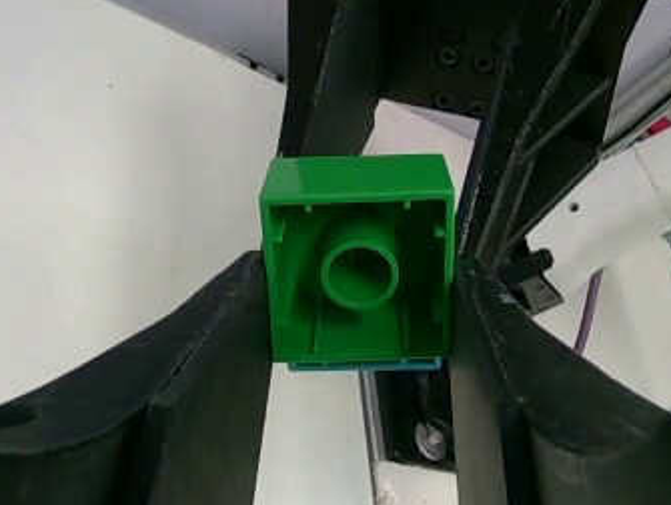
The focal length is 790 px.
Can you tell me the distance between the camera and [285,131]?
17.1cm

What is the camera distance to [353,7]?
0.579 feet

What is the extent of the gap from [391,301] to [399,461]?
0.424 metres

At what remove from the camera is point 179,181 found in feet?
1.834

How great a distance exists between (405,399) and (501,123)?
1.418 feet

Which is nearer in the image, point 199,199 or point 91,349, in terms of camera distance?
point 91,349

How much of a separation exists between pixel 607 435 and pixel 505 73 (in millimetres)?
106

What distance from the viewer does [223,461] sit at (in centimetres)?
10.8

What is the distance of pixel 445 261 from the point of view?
0.429ft

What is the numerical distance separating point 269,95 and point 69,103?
0.638 feet

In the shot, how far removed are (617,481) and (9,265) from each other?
44.4cm

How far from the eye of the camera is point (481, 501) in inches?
3.69

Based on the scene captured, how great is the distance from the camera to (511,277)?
1.613ft

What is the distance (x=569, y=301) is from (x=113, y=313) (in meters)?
0.461

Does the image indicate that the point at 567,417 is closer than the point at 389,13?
Yes

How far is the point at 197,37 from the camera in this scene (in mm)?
720

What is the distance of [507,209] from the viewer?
164 mm

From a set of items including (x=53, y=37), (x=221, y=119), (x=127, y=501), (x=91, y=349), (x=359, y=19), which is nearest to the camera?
(x=127, y=501)

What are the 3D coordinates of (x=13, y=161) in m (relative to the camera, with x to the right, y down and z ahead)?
(-0.194, -0.056, 0.482)

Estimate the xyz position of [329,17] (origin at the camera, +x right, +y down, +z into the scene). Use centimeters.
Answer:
(-0.1, -5.2, 16.9)

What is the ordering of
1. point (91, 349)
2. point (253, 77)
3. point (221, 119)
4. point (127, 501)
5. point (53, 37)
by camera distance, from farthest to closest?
point (253, 77), point (221, 119), point (53, 37), point (91, 349), point (127, 501)

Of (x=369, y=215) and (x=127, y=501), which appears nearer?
(x=127, y=501)

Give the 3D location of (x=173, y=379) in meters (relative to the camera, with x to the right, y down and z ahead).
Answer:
(-0.018, 0.014, 0.090)
